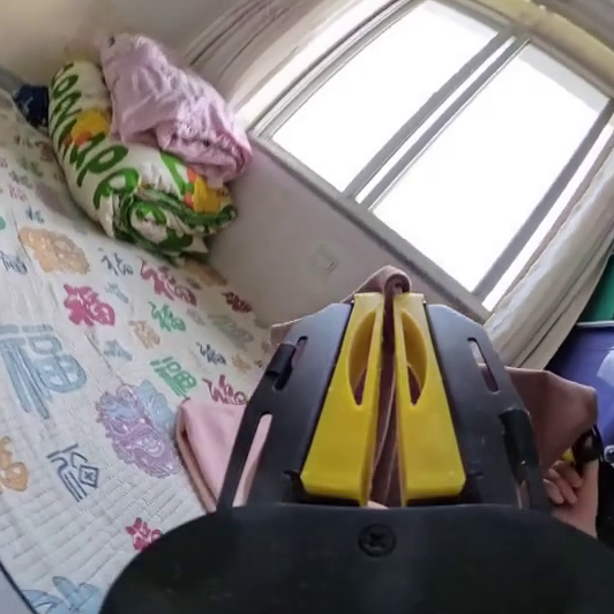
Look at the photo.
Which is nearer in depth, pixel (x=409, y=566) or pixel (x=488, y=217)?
Pixel (x=409, y=566)
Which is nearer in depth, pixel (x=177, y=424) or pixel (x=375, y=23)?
Pixel (x=177, y=424)
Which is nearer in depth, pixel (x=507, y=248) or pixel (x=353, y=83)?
Pixel (x=507, y=248)
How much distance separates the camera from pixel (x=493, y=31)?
About 124 centimetres
